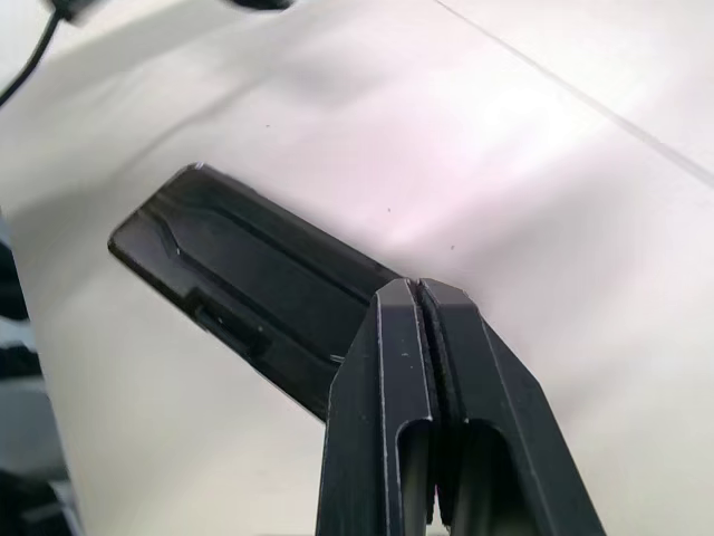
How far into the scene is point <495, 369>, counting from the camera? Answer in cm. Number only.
6.5
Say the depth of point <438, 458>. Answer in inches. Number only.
2.4
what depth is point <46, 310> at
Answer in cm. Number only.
29.1
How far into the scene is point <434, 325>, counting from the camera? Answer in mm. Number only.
73
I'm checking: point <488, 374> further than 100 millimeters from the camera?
No
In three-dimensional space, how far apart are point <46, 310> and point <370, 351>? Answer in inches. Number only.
11.9
